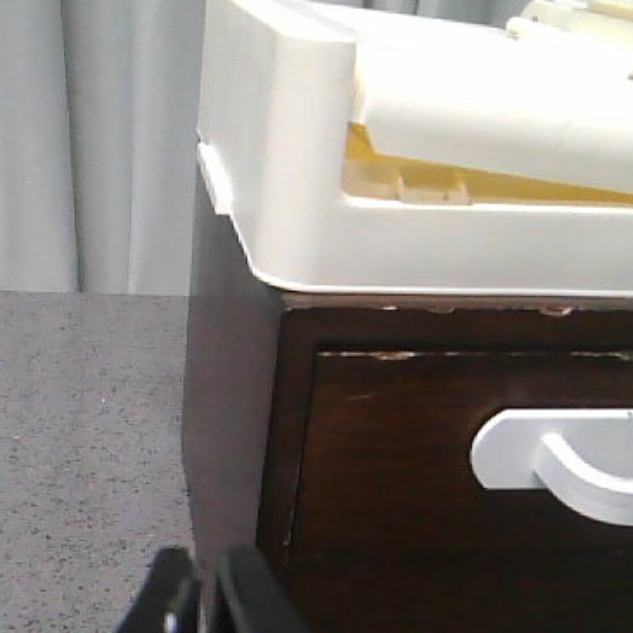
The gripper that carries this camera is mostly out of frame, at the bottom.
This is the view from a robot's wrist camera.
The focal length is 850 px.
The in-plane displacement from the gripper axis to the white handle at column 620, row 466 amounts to 13.6 cm right and 5.7 cm down.
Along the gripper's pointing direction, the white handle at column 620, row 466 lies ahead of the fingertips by 15.2 cm.
